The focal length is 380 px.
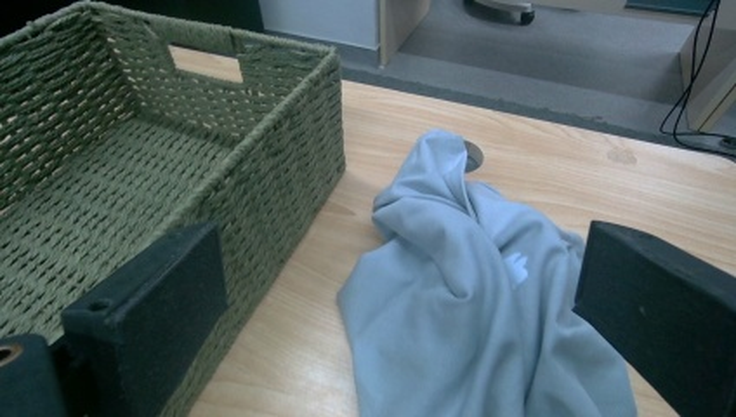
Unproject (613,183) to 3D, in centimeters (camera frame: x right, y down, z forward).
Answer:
(22.1, -2.3, 33.5)

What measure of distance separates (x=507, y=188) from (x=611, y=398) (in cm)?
19.4

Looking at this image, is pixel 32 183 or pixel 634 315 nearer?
pixel 634 315

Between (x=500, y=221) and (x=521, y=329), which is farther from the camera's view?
(x=500, y=221)

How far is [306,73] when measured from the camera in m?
0.286

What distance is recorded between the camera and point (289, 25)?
1.665 meters

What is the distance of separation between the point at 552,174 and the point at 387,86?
1.294 meters

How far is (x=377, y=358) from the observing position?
20.4 centimetres

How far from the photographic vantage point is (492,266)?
0.191 meters

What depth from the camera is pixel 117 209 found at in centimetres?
32.7

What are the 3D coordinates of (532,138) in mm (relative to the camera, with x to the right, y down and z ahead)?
(167, -72, 378)

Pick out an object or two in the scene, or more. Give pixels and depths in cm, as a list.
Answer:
- cloth [473, 294]: 17.7 cm

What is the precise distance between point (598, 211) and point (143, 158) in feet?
1.382

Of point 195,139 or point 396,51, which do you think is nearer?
point 195,139

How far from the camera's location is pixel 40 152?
0.338m

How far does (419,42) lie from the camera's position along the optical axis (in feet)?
5.793

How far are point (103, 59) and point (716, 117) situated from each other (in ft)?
5.725

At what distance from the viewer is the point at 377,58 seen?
1590 mm
